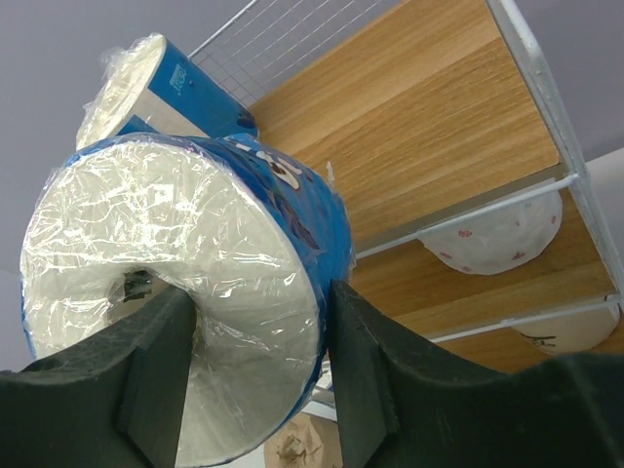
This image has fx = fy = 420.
Question: I'd like to know the distance between pixel <128, 448> and pixel <620, 314>.
A) 28.6cm
B) 20.3cm
C) 40.3cm
D) 56.7cm
Answer: D)

Question: Estimate depth: pixel <128, 448>.
A) 2.7cm
B) 10.9cm
C) 4.3cm
D) 6.9cm
Answer: D)

Question: Which is farther out, pixel <260, 448> or pixel <271, 48>?
A) pixel <260, 448>
B) pixel <271, 48>
Answer: A)

